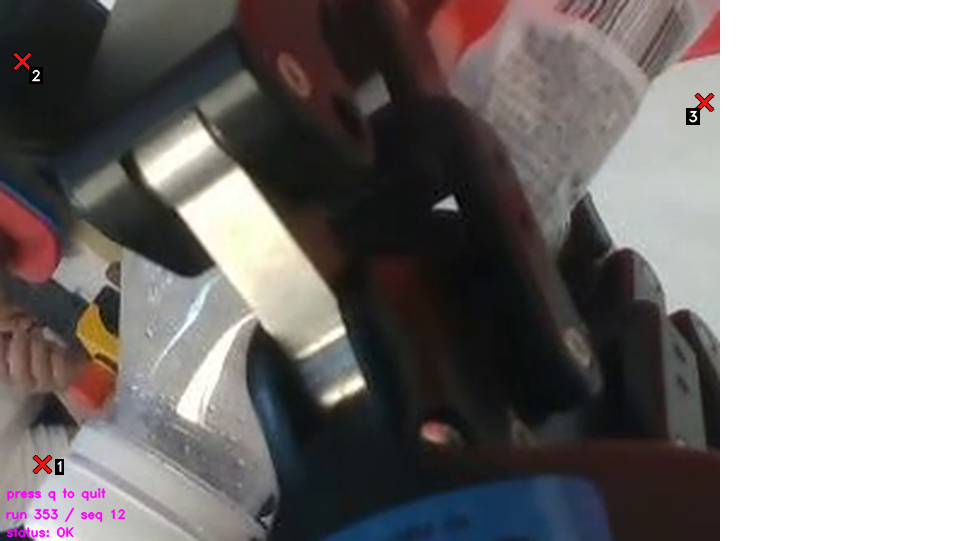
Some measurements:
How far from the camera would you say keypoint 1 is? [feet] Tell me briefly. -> Close to 6.2 ft.
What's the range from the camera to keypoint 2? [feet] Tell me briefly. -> Somewhere near 5.2 ft.
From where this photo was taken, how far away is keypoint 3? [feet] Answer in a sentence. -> I'd say 1.5 ft.
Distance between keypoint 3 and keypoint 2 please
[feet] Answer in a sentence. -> The distance is about 4.0 ft.
